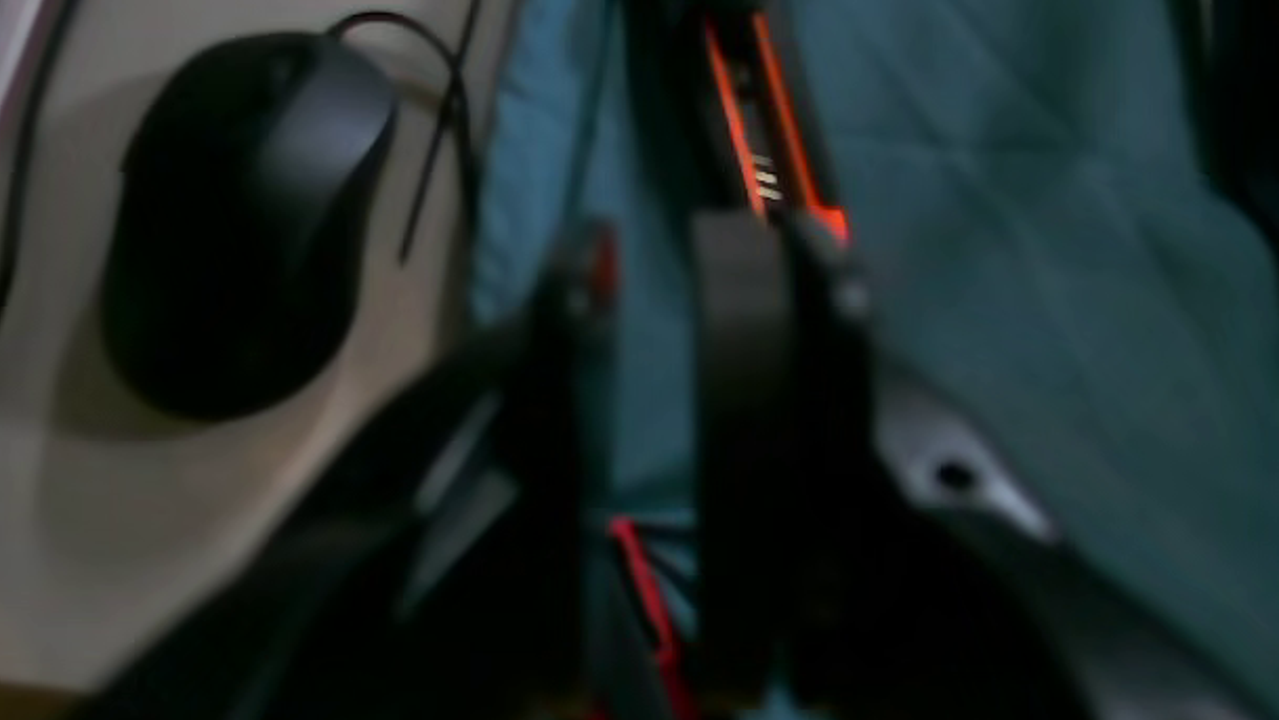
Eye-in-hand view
<question>Which vertical edge of the picture, left or right, is furthest from the black mouse?</question>
<answer>right</answer>
<question>Would it be wrong to say the black mouse is in the right half of the picture?</question>
<answer>yes</answer>
